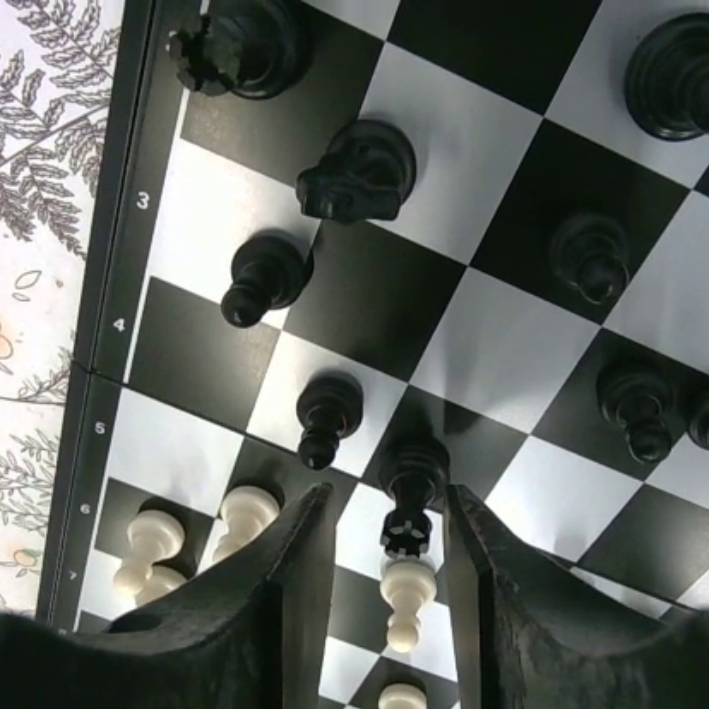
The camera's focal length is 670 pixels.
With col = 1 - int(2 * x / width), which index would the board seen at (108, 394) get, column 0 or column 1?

Column 1.

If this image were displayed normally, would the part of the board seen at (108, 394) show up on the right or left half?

Left.

